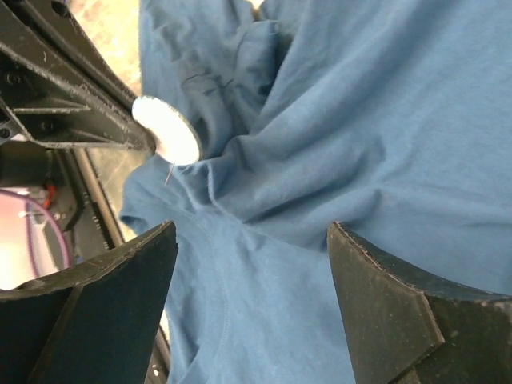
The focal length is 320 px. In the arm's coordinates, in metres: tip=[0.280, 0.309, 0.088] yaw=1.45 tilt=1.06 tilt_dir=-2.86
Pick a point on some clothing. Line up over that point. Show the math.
Clothing: pixel (360, 114)
Going straight down, the gripper lands at: (310, 224)
Offset right in the picture ≈ 0.033 m
Offset up in the picture ≈ 0.065 m
Picture right, in the arm's axes = (cos(yaw), sin(yaw)) = (cos(1.45), sin(1.45)) = (0.121, 0.993)
Picture up, in the arm's axes = (-sin(yaw), cos(yaw)) = (-0.993, 0.121)
Move = offset right * picture right + offset up * picture up = 0.033 * (0.121, 0.993) + 0.065 * (-0.993, 0.121) = (-0.061, 0.041) m
Goal = tip + move = (0.280, 0.309) + (-0.061, 0.041) = (0.219, 0.350) m
Distance to move = sqrt((-0.061)^2 + 0.041^2) = 0.073 m
Lined up before moving (within 0.02 m)? 0.073 >= 0.02, so no
